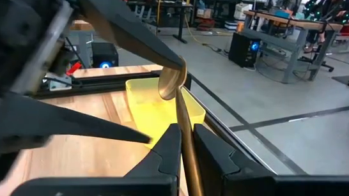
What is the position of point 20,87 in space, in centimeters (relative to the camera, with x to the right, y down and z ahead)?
(-8.8, -0.6, 11.6)

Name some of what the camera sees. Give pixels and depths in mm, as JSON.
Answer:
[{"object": "gold spoon", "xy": [173, 81], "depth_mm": 148}]

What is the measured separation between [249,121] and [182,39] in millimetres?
3071

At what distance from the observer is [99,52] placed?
1931mm

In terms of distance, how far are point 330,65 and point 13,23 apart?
484.9 centimetres

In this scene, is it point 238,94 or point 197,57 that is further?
point 197,57

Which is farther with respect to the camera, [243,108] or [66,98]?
[243,108]

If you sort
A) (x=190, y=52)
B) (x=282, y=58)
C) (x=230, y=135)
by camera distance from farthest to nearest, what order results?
(x=190, y=52)
(x=282, y=58)
(x=230, y=135)

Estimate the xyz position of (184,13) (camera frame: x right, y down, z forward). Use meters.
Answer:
(0.217, -1.867, 4.569)

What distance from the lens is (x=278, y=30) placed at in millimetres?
3467

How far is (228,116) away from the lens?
2.114 m

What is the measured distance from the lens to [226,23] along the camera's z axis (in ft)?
17.567

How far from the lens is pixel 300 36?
2.858 meters

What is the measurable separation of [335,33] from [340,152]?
77.41 inches

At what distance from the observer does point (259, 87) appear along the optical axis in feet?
9.212

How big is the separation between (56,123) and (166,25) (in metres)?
4.978

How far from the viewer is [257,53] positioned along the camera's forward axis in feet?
11.199

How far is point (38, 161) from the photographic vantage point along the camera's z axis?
341 mm
